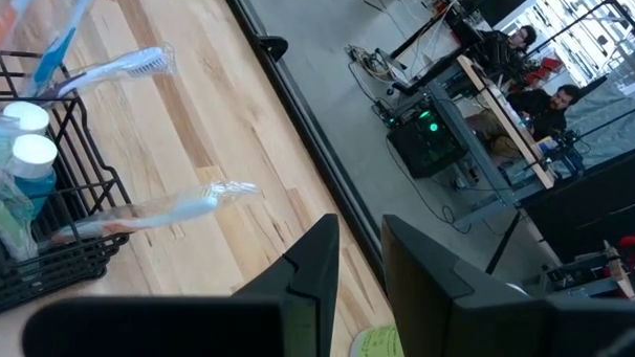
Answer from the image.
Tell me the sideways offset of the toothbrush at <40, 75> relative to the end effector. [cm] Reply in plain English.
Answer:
The off-center distance of the toothbrush at <40, 75> from the gripper centerline is 22.9 cm left.
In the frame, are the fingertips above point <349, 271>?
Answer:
Yes.
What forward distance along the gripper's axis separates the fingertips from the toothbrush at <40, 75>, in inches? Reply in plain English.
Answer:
Along where the gripper points, the separation between its tips and the toothbrush at <40, 75> is 6.6 in.
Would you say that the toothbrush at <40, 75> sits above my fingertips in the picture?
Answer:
Yes.
